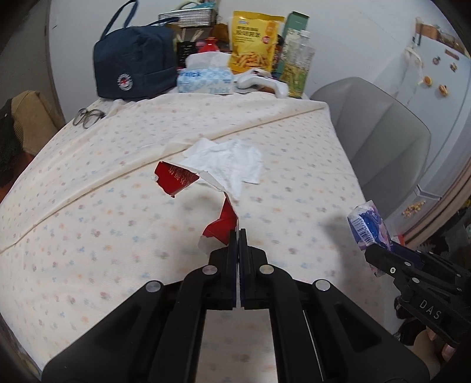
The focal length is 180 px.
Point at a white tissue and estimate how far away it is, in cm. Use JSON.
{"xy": [234, 162], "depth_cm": 21.7}
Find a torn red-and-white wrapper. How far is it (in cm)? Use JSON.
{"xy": [174, 177], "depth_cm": 10.9}
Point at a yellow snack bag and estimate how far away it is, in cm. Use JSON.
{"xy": [252, 48], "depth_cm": 55.5}
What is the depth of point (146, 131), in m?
0.28
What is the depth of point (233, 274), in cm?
7.7
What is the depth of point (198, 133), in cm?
26.7
